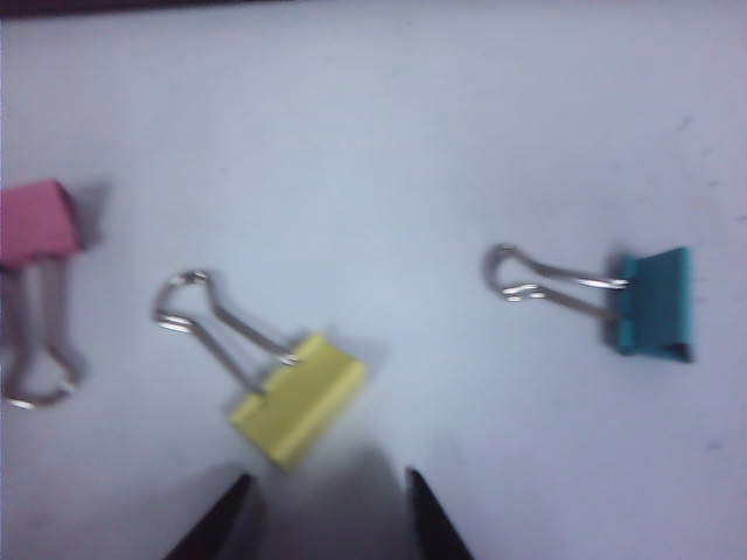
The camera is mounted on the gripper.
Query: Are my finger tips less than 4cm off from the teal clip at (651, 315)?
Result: No
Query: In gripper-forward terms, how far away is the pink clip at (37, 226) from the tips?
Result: Approximately 3.1cm.
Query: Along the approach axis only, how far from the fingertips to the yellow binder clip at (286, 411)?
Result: About 1.0cm along the axis.
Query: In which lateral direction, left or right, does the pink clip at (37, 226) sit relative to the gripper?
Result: For the pink clip at (37, 226), it's left.
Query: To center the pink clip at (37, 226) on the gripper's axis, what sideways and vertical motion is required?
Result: Shift 5.9cm to the left and 3.8cm up.
